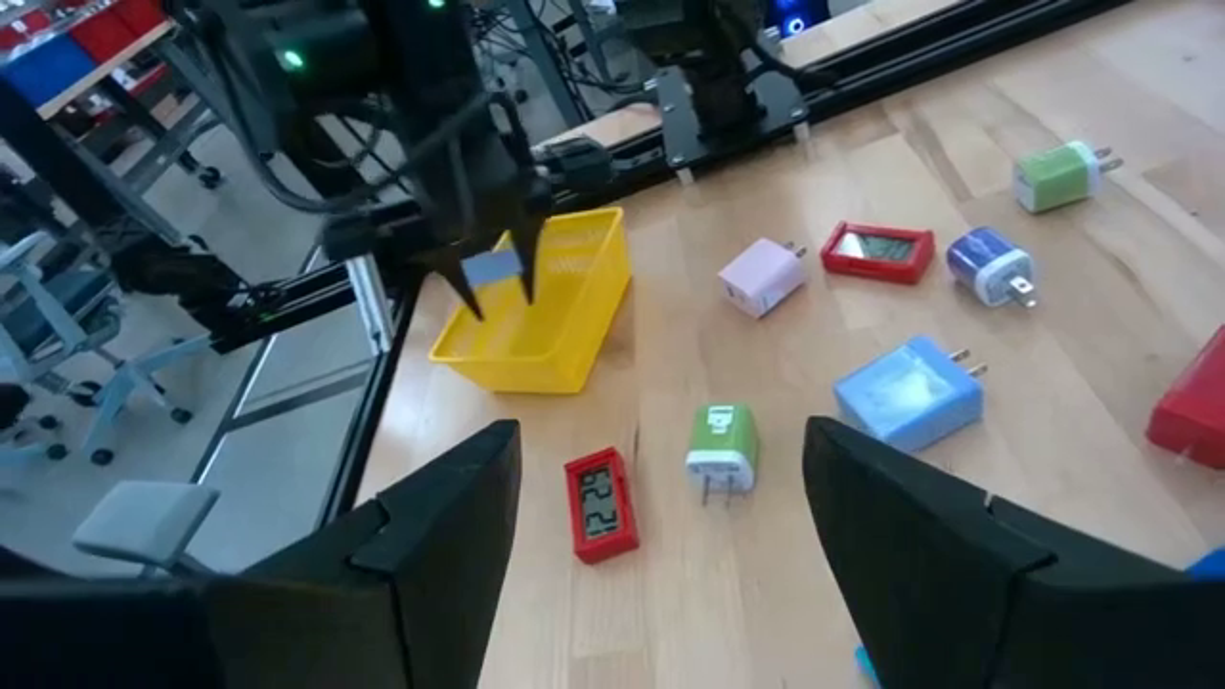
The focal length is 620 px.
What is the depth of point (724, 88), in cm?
53.1
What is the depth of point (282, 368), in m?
2.479
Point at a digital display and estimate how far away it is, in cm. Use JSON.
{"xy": [601, 519], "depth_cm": 35.6}
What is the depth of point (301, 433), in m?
2.096
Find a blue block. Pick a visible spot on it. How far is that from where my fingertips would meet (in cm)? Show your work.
Where the fingertips would meet: at (669, 446), depth ≈ 10.9 cm
Blue block: at (912, 395), depth ≈ 30.9 cm
Forward = object depth − fingertip depth = 30.9 − 10.9 = 20.0 cm
Right of the fingertips ≈ 14.1 cm
Down from the fingertips ≈ 0.9 cm
Distance = √(forward² + right² + down²) = √(20.0² + 14.1² + 0.9²) = 24.5 cm
